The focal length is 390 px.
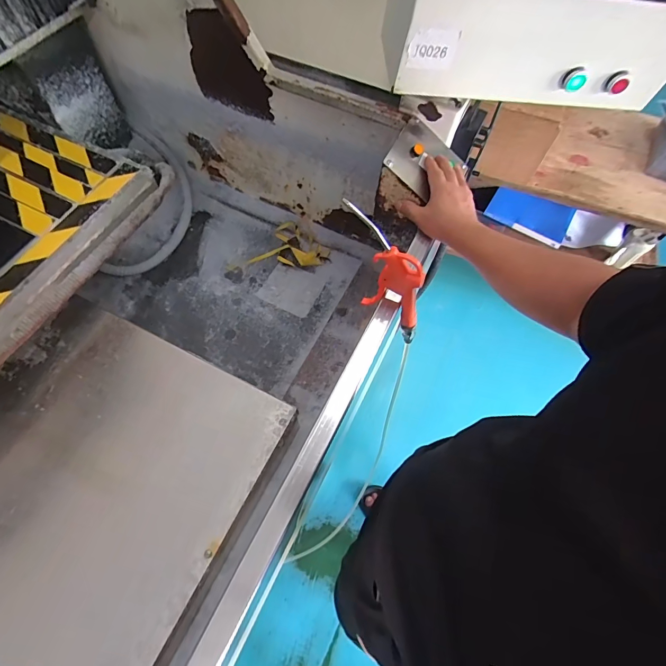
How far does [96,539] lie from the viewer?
0.579m

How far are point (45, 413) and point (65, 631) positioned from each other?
1.043 ft

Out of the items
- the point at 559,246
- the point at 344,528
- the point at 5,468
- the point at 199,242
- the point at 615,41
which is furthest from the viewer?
the point at 559,246

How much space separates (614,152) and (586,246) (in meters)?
0.349

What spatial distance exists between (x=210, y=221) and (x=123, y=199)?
31.4 centimetres

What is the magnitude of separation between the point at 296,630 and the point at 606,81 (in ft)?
4.755

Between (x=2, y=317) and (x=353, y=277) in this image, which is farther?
(x=353, y=277)

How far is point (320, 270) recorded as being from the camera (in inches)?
38.11

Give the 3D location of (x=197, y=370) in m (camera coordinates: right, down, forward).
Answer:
(-0.240, 0.066, 0.683)

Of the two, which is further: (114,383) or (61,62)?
(61,62)

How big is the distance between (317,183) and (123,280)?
1.724 feet

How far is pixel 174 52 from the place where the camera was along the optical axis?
0.768 metres

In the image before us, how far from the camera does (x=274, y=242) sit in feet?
3.295

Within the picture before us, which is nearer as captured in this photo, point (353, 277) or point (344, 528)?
point (353, 277)

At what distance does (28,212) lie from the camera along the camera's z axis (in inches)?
27.34

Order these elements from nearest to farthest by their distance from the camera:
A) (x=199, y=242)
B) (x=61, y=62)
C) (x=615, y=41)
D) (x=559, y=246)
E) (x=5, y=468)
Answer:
1. (x=615, y=41)
2. (x=5, y=468)
3. (x=61, y=62)
4. (x=199, y=242)
5. (x=559, y=246)

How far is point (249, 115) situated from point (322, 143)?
173 mm

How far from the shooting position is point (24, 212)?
0.691 metres

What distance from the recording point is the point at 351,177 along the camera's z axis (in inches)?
32.46

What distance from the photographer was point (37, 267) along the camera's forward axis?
0.638 metres

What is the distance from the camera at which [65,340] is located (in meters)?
0.702

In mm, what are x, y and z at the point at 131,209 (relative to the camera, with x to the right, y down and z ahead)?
(-393, -240, 751)

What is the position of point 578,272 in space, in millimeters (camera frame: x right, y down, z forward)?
(281, -69, 441)
